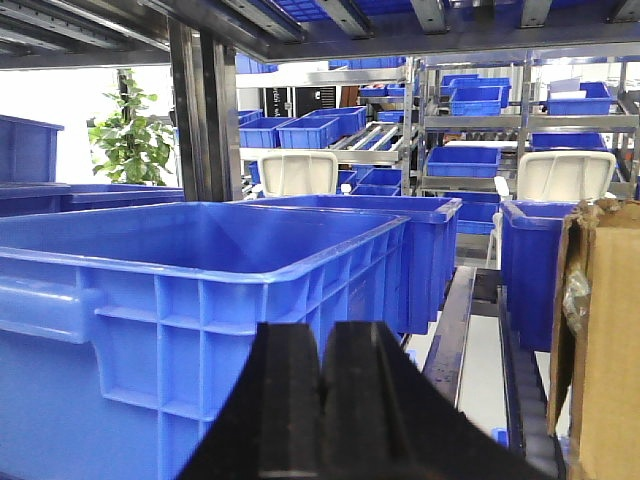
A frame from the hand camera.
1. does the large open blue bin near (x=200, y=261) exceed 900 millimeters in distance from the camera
no
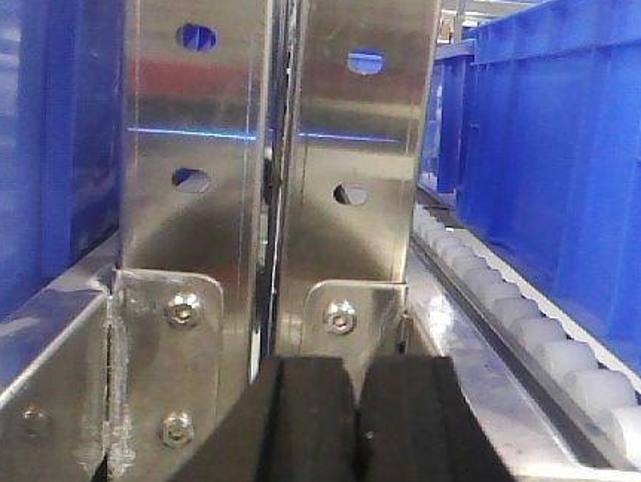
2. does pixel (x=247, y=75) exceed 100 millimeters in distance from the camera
yes
